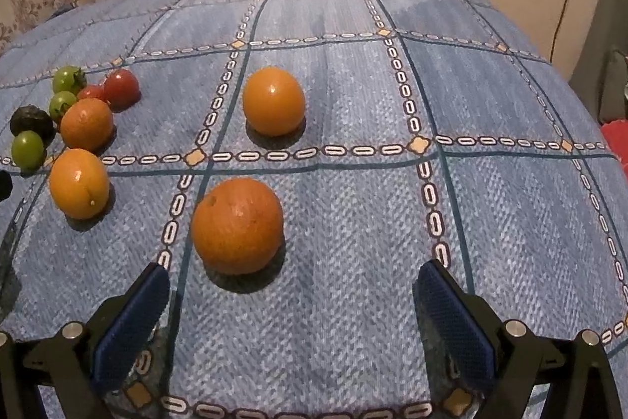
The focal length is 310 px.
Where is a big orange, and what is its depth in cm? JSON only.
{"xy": [238, 226], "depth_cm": 10.8}
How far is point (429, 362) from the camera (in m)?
0.10
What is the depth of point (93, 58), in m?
0.27
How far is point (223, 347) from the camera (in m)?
0.11
